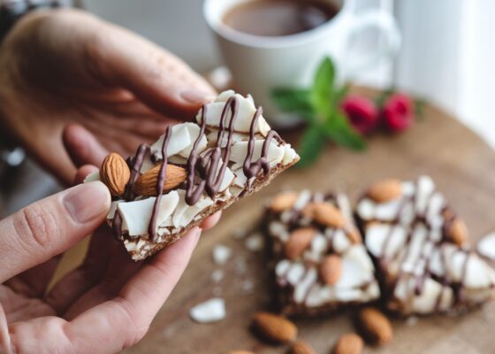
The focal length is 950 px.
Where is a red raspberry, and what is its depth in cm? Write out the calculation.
Pixel: (361, 113)
Edges: (348, 96), (373, 129)
Size in the image = sqrt((373 - 348)**2 + (129 - 96)**2) = 41 px
Real size ~ 2.3 cm
Distance from the camera = focal length * real size / size in the image = 950 * 2.3 / 41 = 53.3 cm
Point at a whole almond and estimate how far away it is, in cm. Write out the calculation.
Pixel: (153, 176)
Edges: (133, 188), (186, 172)
Size in the image = sqrt((186 - 133)**2 + (188 - 172)**2) = 55 px
Real size ~ 2.1 cm
Distance from the camera = focal length * real size / size in the image = 950 * 2.1 / 55 = 36.3 cm
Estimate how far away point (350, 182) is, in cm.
50.4
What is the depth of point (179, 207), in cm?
35.3
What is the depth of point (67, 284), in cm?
42.9
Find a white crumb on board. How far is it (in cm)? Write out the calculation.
Pixel: (209, 311)
Edges: (189, 315), (224, 306)
Size in the image = sqrt((224 - 189)**2 + (315 - 306)**2) = 36 px
Real size ~ 1.7 cm
Distance from the camera = focal length * real size / size in the image = 950 * 1.7 / 36 = 44.9 cm
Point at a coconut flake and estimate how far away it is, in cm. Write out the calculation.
Pixel: (241, 114)
Edges: (200, 110), (269, 126)
Size in the image = sqrt((269 - 200)**2 + (126 - 110)**2) = 71 px
Real size ~ 2.7 cm
Distance from the camera = focal length * real size / size in the image = 950 * 2.7 / 71 = 36.1 cm
